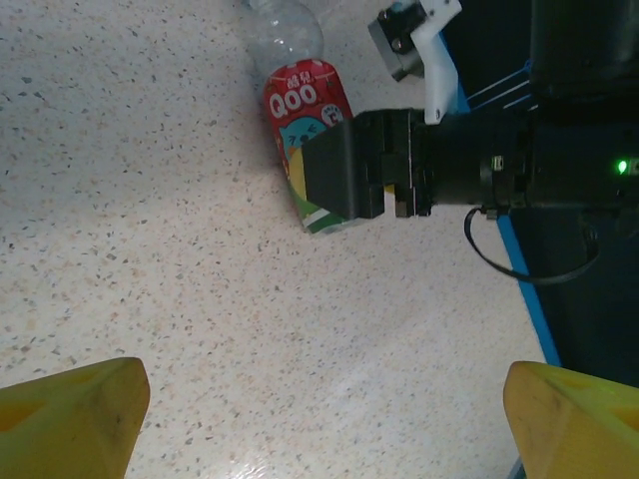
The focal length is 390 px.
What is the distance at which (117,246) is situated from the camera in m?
0.219

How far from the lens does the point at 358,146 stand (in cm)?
22.6

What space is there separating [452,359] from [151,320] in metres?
0.306

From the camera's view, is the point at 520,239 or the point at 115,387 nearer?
the point at 115,387

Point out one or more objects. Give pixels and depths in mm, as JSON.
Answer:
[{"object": "red bottle", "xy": [305, 95], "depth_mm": 273}]

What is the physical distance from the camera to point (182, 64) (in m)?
0.275

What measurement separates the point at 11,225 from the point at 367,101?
33.3 cm

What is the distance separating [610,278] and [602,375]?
0.488 ft

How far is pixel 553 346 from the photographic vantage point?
589mm

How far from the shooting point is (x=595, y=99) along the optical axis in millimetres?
185

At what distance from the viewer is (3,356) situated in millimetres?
176

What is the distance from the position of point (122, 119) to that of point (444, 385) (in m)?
0.359

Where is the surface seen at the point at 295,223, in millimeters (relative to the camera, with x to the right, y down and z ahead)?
(-19, -13, 308)

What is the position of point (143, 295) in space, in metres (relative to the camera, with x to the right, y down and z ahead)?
(-0.101, 0.033, 0.222)

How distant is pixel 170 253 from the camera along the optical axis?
0.238 metres

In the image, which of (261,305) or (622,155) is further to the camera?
(261,305)

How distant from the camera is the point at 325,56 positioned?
0.384 m

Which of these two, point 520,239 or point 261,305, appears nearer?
point 261,305
